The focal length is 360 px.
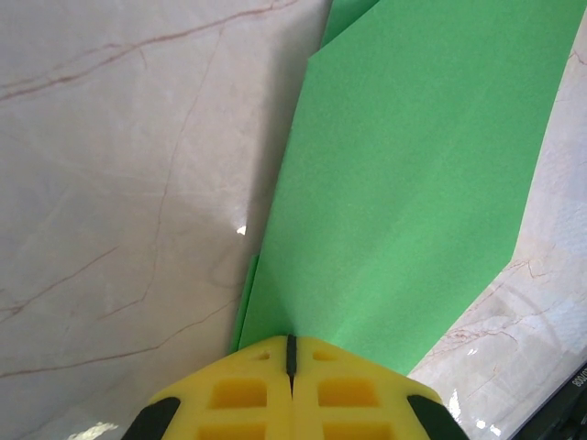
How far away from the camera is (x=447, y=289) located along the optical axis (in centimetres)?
13.0

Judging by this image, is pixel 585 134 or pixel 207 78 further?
pixel 585 134

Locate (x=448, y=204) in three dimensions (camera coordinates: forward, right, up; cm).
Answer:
(11.3, 5.0, 0.5)

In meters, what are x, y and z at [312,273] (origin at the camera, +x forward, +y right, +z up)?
(0.089, 0.006, -0.013)

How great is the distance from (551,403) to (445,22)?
1.054ft

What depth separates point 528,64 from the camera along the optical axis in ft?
0.364

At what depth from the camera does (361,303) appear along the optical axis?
105mm

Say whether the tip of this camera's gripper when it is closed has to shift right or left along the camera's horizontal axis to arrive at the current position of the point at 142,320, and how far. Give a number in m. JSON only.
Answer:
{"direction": "left", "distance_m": 0.029}

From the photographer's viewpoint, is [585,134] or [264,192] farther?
[585,134]

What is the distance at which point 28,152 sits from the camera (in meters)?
0.051

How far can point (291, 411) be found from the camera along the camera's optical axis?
58 millimetres

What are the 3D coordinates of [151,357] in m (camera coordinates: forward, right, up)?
(0.073, -0.028, -0.028)

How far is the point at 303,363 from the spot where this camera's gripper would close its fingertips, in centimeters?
2.0

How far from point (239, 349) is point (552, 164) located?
141 mm

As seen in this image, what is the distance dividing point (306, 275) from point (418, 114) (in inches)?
1.99

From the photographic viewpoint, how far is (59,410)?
2.62 inches

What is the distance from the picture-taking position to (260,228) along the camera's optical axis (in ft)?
0.252

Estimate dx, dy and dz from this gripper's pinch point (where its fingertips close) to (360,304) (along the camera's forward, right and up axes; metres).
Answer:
(0.013, 0.020, 0.011)

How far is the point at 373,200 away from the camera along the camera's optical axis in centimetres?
9.4

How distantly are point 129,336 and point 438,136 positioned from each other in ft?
0.299

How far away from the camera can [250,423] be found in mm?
56

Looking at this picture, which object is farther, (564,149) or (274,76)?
(564,149)

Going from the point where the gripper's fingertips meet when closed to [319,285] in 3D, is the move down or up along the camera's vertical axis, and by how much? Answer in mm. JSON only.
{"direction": "up", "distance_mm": 19}

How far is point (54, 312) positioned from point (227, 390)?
3.4cm

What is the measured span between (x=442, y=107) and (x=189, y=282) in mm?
79
